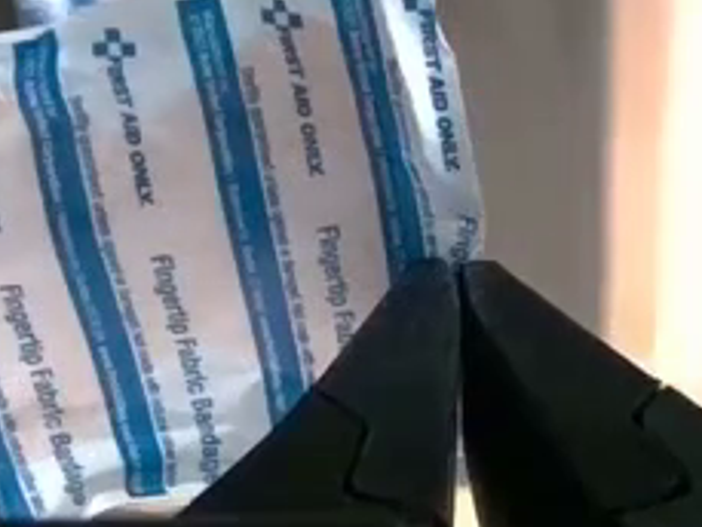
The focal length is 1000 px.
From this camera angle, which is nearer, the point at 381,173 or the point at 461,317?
the point at 461,317

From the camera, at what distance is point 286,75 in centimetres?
11.3

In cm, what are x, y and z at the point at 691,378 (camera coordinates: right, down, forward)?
(11.5, 3.8, 33.9)

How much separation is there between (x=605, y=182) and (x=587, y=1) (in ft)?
0.184

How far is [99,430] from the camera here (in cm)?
12.3

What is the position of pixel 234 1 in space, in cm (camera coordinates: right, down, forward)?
(-1.3, -3.0, 11.2)

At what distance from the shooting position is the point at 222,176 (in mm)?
116

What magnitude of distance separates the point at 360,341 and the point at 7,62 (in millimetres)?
57

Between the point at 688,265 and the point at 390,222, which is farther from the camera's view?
the point at 688,265

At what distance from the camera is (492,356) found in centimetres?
8.7

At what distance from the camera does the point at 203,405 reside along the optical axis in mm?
122

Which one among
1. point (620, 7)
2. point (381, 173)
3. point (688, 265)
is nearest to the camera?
point (381, 173)

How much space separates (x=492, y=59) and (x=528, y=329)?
0.641 feet

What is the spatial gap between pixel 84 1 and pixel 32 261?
0.112 m

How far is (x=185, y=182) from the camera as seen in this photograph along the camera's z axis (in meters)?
0.116

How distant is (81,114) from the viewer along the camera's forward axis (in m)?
0.115

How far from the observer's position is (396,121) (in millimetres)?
113

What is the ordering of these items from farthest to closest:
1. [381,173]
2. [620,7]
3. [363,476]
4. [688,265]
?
[688,265], [620,7], [381,173], [363,476]

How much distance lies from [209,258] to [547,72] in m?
0.187

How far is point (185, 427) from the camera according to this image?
0.123 metres

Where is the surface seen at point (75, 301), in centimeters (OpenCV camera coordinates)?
(-3.2, 0.4, 12.0)

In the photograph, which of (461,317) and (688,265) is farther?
(688,265)
